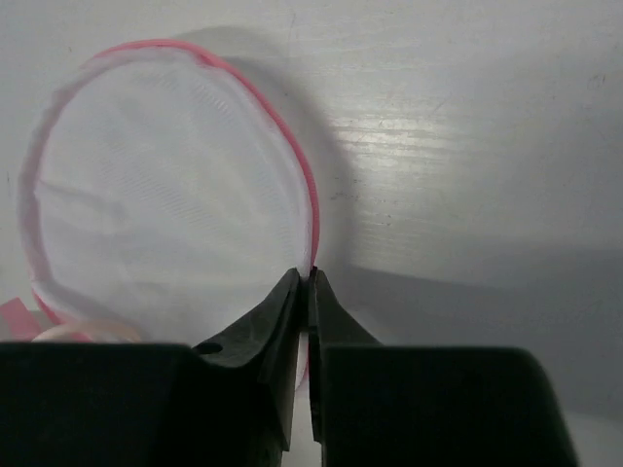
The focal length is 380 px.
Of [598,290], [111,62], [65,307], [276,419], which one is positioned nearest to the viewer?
[276,419]

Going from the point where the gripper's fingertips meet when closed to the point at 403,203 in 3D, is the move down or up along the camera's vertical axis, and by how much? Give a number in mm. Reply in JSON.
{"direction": "up", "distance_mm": 29}

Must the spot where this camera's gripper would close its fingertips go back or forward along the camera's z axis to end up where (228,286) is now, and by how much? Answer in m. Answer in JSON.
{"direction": "forward", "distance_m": 0.023}

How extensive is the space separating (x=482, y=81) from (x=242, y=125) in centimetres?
9.0

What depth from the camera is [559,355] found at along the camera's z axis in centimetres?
12.6

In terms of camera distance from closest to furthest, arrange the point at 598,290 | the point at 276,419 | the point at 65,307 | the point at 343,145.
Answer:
1. the point at 276,419
2. the point at 598,290
3. the point at 343,145
4. the point at 65,307

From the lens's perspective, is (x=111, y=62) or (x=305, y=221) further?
(x=111, y=62)

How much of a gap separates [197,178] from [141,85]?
0.050 metres

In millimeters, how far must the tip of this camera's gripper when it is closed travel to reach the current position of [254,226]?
32

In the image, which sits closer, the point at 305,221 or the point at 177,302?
the point at 305,221

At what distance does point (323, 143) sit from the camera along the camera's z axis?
0.148 metres

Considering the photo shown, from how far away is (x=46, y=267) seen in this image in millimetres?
215

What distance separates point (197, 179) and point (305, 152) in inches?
2.05

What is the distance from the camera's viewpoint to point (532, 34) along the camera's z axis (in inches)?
4.53

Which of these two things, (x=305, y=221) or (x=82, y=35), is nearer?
(x=305, y=221)

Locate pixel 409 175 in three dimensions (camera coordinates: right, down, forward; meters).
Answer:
(0.032, -0.020, 0.137)

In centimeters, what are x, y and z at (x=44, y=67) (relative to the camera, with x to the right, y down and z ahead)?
(-15.2, -9.1, 20.9)

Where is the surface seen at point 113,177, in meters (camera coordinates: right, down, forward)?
(-0.102, -0.027, 0.189)

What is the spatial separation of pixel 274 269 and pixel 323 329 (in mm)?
76

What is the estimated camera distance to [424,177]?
0.135 m

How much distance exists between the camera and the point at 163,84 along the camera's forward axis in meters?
0.167

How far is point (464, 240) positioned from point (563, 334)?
0.143 feet

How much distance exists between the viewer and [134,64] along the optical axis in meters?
0.170

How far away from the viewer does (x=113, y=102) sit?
0.181m

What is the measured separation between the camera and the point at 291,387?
0.309ft

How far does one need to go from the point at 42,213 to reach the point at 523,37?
0.800 feet

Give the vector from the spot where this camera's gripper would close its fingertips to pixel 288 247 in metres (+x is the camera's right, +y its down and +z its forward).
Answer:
(-0.007, -0.012, 0.007)
